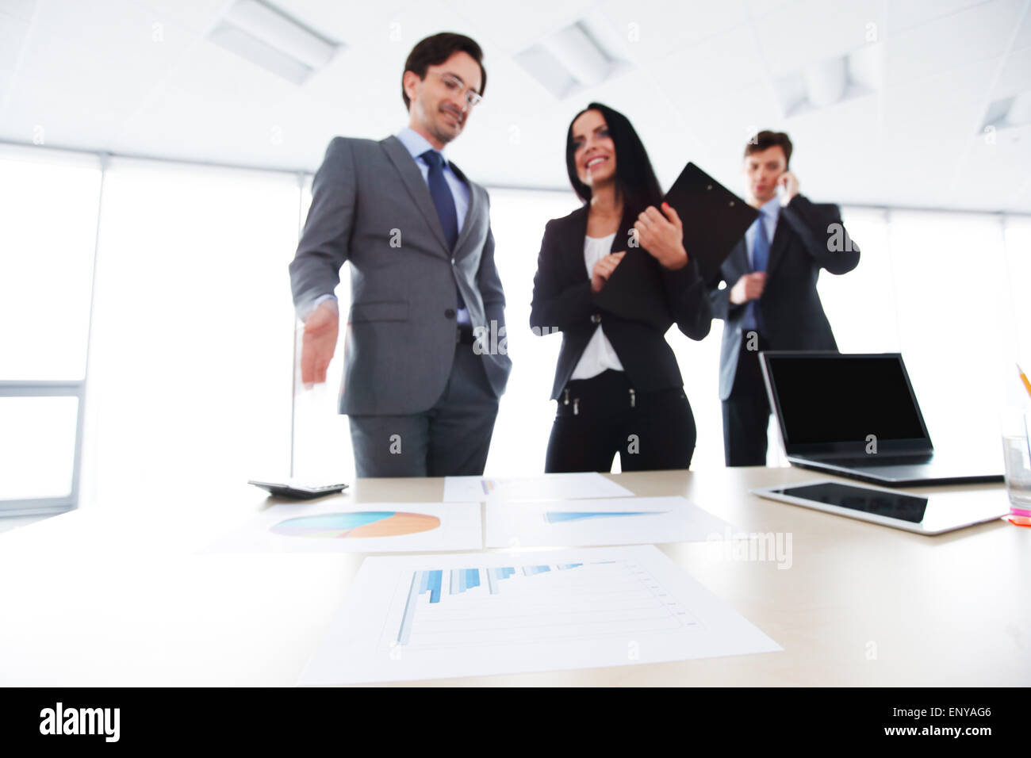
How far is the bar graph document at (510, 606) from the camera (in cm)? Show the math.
Endpoints: (302, 675), (779, 648)
Physical span ≈ 34.4 cm
Apparent span = √((779 - 302)² + (675 - 648)²) = 478 px
Focal length ≈ 500 px
Depth = focal length · physical span / apparent span = 500 · 34.4 / 478 = 36.0 cm
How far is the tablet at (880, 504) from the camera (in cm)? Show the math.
Endpoints: (756, 496), (1009, 511)
Physical span ≈ 35.4 cm
Apparent span = √((1009 - 756)² + (511 - 496)²) = 253 px
Depth = focal length · physical span / apparent span = 500 · 35.4 / 253 = 70.0 cm
